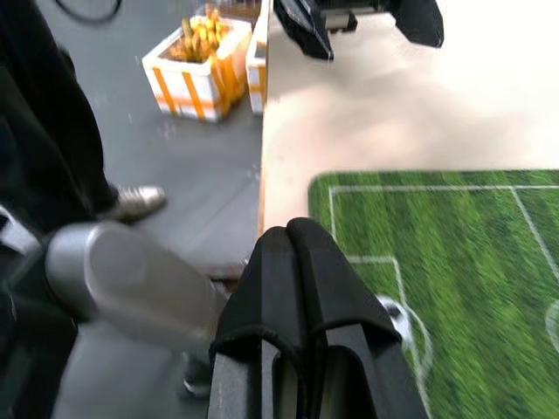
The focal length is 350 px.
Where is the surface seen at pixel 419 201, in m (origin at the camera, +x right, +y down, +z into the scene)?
(0.083, -0.005, 0.198)

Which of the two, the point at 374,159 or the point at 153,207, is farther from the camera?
the point at 153,207

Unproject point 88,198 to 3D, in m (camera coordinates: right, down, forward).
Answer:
(-0.487, -0.029, 0.892)

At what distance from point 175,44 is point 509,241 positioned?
1471 millimetres

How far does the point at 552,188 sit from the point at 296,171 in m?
0.149

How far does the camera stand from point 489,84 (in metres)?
0.266

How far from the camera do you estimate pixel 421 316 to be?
0.514 ft

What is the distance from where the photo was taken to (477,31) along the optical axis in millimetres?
317

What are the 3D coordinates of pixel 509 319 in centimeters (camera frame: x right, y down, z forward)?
(10.6, 4.9, 15.3)

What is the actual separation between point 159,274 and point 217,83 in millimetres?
1067

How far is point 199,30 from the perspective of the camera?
141.3cm

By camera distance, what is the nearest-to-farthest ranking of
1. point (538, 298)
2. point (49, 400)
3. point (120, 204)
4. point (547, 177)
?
point (538, 298)
point (547, 177)
point (49, 400)
point (120, 204)

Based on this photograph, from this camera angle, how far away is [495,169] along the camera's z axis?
21.0cm

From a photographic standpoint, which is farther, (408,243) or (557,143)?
(557,143)

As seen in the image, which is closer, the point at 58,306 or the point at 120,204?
the point at 58,306

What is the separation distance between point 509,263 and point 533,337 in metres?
0.037

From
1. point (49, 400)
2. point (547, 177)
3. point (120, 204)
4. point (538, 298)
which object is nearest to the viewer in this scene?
point (538, 298)

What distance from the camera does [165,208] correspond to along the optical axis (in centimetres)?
106.9

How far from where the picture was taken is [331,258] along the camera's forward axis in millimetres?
74

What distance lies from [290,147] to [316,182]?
0.125 ft

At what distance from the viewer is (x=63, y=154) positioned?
787 millimetres

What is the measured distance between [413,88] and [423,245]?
5.84 inches

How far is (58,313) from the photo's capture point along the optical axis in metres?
0.276
